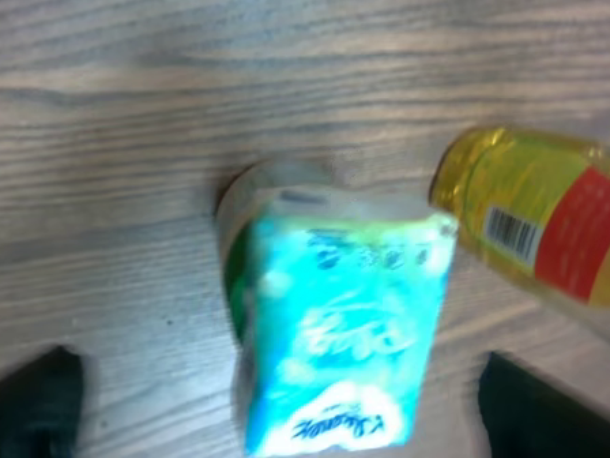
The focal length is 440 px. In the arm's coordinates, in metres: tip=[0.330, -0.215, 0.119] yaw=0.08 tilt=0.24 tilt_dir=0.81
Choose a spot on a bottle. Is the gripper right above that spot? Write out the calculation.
Bottle: pixel (580, 225)
Going straight down, the gripper lands at: (261, 335)
Offset right in the image ≈ 0.113 m
Offset up in the image ≈ 0.014 m
Image right, in the arm's axes = (cos(yaw), sin(yaw)) = (cos(0.08), sin(0.08)) = (0.997, 0.080)
Image up, in the arm's axes = (-sin(yaw), cos(yaw)) = (-0.080, 0.997)
Move = offset right × image right + offset up × image up = 0.113 × (0.997, 0.080) + 0.014 × (-0.080, 0.997) = (0.112, 0.023) m
Target = tip + move = (0.330, -0.215) + (0.112, 0.023) = (0.442, -0.192) m
Length of the move = √(0.112² + 0.023²) = 0.114 m
Lined up (within 0.02 m)? 0.114 ≥ 0.02, so no
